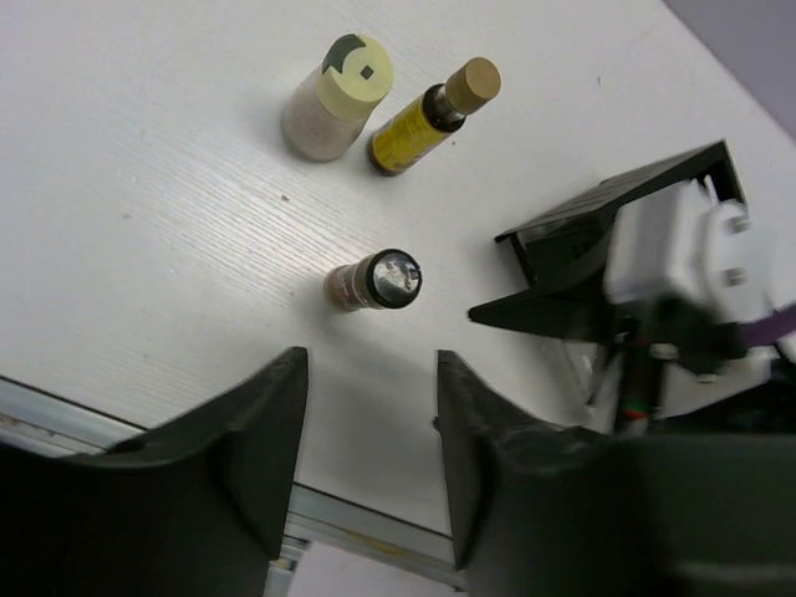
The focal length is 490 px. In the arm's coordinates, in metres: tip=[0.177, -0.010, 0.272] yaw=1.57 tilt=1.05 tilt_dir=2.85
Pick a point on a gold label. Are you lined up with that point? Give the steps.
Gold label: pixel (407, 137)
Going straight down, the gripper lands at: (232, 351)
Offset right in the image: about 0.113 m
Offset up in the image: about 0.167 m
Image right, in the arm's axes = (cos(yaw), sin(yaw)) = (cos(1.57), sin(1.57)) = (0.001, 1.000)
Image up, in the arm's axes = (-sin(yaw), cos(yaw)) = (-1.000, 0.001)
Move = offset right * image right + offset up * image up = 0.113 * (0.001, 1.000) + 0.167 * (-1.000, 0.001) = (-0.167, 0.113) m
Goal = tip + move = (0.177, -0.010) + (-0.167, 0.113) = (0.010, 0.103) m
Length of the move = sqrt((-0.167)^2 + 0.113^2) = 0.202 m
Lined up (within 0.02 m)? 0.202 >= 0.02, so no
